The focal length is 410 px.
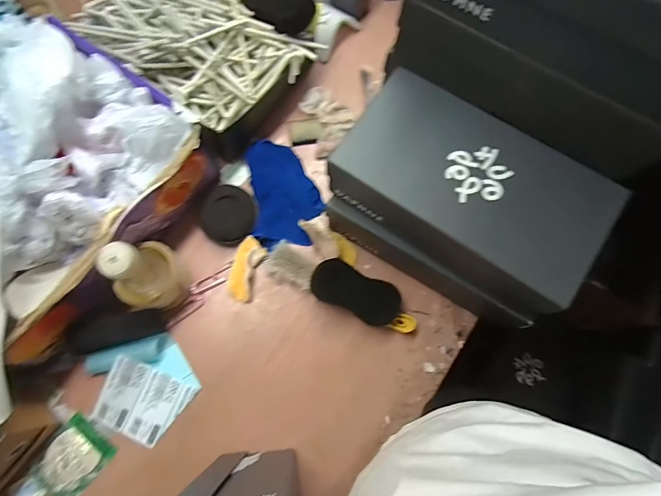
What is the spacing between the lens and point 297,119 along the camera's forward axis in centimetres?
68.9

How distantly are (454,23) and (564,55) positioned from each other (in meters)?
0.106

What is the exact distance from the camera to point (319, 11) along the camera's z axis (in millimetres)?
599

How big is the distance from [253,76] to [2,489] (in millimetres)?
679

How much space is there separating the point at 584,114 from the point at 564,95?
28mm

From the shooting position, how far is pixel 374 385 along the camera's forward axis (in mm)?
580

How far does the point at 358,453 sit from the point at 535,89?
487 mm

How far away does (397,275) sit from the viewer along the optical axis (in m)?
0.624

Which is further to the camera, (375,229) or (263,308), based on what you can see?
(263,308)

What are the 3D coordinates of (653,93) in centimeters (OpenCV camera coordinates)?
(27.1, -13.1, 36.9)

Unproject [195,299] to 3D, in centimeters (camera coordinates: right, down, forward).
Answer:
(-20.6, 7.8, 60.0)

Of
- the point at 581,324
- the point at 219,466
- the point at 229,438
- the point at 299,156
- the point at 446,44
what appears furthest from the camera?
the point at 581,324

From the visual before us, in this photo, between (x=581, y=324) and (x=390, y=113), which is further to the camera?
(x=581, y=324)

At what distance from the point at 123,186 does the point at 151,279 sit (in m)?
0.131

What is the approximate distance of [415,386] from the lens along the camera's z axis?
58.5 cm

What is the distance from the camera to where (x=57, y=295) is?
46.7 cm

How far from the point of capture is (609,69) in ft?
1.225

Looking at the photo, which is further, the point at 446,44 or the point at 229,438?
the point at 229,438

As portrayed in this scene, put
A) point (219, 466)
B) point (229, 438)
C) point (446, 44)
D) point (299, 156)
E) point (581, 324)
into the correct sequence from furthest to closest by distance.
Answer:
point (581, 324), point (299, 156), point (229, 438), point (219, 466), point (446, 44)

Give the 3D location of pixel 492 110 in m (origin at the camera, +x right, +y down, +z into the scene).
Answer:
(0.184, -0.158, 0.486)

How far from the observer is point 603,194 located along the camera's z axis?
0.472 m

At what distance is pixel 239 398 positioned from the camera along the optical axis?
575 mm

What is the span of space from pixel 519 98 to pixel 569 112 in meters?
0.049
